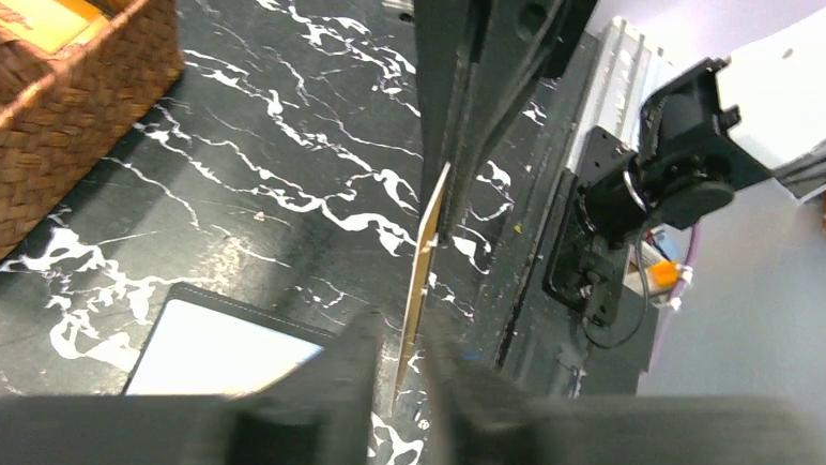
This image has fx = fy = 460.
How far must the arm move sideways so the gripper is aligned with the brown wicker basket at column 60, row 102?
15.9 cm left

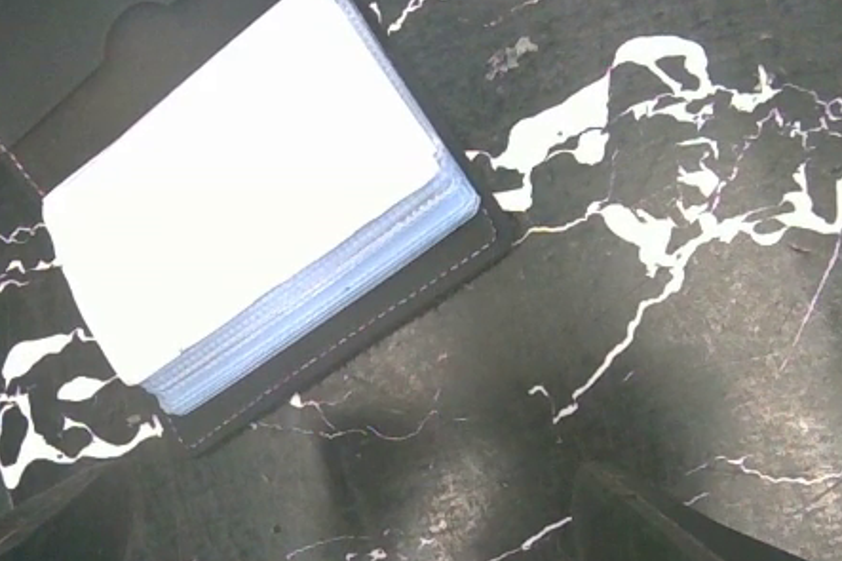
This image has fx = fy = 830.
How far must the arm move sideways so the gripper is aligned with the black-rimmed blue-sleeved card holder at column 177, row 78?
4.5 cm left

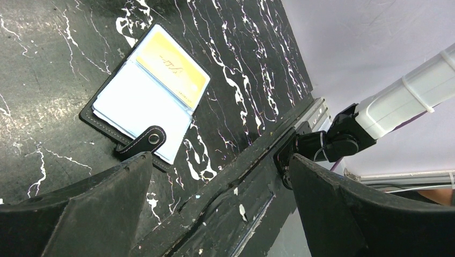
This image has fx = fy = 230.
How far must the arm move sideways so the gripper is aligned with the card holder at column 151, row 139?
6.3 cm left

